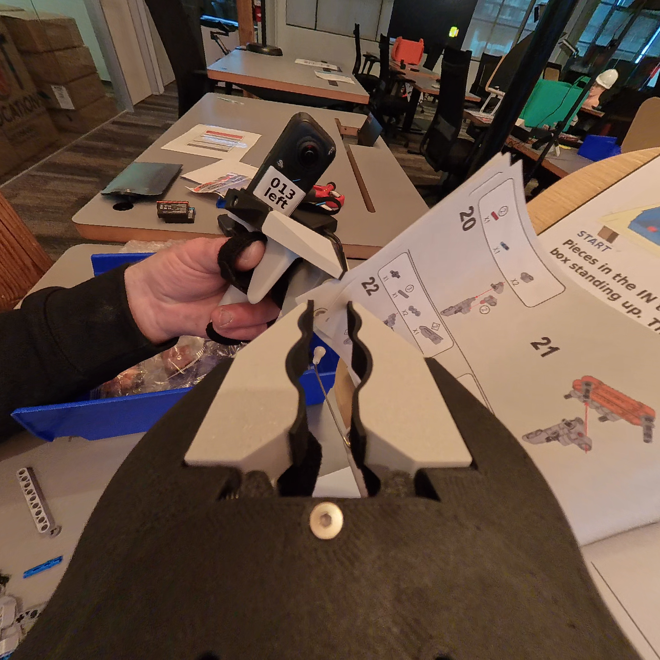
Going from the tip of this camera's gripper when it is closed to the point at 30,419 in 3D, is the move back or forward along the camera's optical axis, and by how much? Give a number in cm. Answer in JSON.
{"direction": "forward", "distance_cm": 8.1}

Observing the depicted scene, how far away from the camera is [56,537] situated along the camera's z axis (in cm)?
24.9

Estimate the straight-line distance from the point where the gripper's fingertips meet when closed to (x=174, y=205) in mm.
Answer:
537

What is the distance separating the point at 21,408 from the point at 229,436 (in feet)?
0.897

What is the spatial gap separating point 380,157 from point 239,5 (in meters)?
4.250

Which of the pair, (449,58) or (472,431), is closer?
(472,431)

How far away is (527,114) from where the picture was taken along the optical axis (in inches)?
83.94

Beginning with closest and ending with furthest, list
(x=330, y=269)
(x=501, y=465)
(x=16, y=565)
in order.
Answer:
(x=501, y=465), (x=330, y=269), (x=16, y=565)

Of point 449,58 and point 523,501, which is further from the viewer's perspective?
point 449,58

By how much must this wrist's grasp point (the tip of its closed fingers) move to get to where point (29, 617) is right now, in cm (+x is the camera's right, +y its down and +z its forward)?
(-23.1, 23.5, 6.0)

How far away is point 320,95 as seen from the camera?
1.332 m

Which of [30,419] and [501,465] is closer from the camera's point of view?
[501,465]

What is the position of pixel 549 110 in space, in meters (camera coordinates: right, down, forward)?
(1.681, -1.681, 2.124)

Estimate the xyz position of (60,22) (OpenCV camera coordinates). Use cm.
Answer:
(-228.0, -260.0, 234.4)

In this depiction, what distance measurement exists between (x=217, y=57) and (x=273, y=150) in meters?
6.000

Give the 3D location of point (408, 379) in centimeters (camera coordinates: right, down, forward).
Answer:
(2.4, 1.5, 8.5)

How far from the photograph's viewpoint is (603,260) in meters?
0.134

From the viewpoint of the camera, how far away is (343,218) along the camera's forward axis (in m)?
0.639

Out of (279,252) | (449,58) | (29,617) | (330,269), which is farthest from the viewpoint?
(449,58)

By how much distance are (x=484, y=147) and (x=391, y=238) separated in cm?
36.0

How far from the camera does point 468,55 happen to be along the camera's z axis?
5.382 ft

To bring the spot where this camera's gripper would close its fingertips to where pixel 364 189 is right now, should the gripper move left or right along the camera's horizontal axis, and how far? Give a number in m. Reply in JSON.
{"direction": "right", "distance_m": 0.096}

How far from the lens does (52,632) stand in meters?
0.040

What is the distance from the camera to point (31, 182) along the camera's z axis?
6.444 feet

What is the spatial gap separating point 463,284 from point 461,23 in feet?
24.755

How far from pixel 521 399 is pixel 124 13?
17.754 feet

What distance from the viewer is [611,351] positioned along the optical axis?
11.5 centimetres
